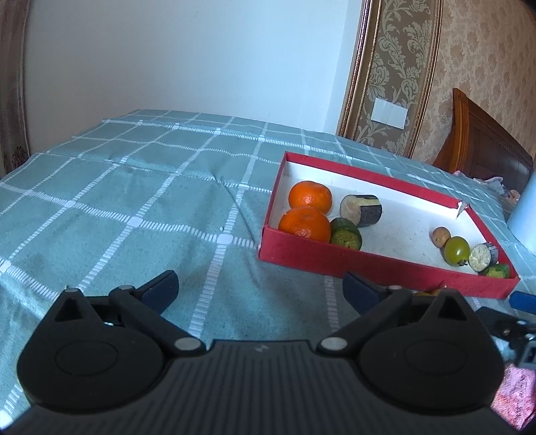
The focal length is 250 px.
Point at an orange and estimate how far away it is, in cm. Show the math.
Position in the image: (306, 222)
Edges: (283, 215), (330, 228)
Size in pixels = sqrt((330 - 283)**2 + (228 - 215)**2) = 49 px
Actual size ~ 4.0 cm
Distance = focal length * actual size / size in pixels = 250 * 4.0 / 49 = 20.4 cm
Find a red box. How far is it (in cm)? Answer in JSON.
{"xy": [401, 237], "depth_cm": 25.6}
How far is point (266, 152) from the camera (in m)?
0.418
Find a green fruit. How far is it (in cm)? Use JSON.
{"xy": [456, 250], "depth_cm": 21.2}
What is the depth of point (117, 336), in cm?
5.6
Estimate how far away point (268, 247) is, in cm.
18.7
